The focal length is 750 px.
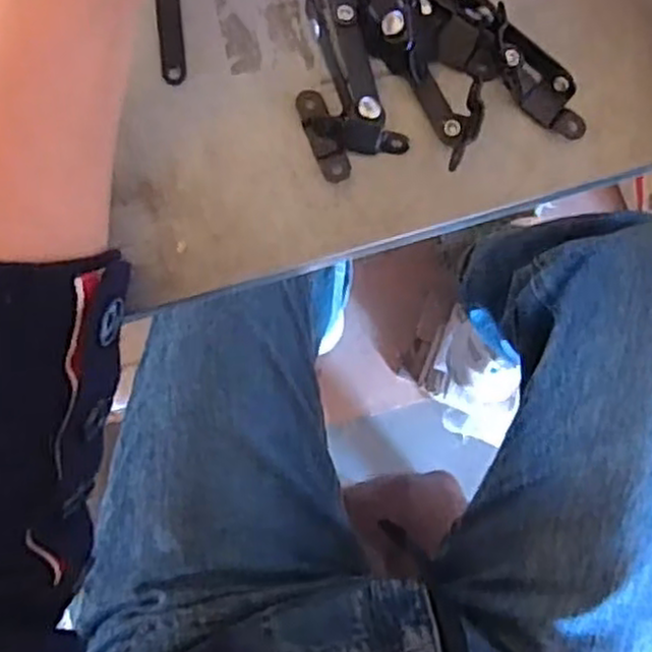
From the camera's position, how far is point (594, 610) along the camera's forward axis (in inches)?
18.34

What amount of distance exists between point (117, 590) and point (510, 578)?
24.3cm

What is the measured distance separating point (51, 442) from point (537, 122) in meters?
0.189

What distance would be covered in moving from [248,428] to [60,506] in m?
0.297

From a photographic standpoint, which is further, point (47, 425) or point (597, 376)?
point (597, 376)

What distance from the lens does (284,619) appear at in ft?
1.533

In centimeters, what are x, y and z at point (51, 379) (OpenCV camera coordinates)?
(-7.6, 1.4, 21.9)

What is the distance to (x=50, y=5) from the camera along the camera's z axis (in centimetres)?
18.1

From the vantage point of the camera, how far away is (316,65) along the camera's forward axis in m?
0.261

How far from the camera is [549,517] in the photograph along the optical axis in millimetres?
481

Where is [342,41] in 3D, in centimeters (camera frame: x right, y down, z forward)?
(0.6, -10.0, 25.2)

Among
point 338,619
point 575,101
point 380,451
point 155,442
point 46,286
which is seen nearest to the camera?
point 46,286

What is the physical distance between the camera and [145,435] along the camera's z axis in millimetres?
526

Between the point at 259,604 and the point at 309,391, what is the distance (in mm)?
156

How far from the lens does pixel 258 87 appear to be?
260 millimetres

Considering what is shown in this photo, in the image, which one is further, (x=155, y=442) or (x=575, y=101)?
(x=155, y=442)

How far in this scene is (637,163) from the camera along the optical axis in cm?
26.2

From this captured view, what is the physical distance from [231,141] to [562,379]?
0.325 m

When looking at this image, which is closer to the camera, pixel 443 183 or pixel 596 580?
pixel 443 183

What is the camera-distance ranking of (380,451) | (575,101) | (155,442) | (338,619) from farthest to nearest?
(380,451) > (155,442) > (338,619) > (575,101)

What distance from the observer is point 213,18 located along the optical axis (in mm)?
261

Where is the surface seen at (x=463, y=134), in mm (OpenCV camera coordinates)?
(48, -68, 254)

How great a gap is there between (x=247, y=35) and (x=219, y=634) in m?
0.352
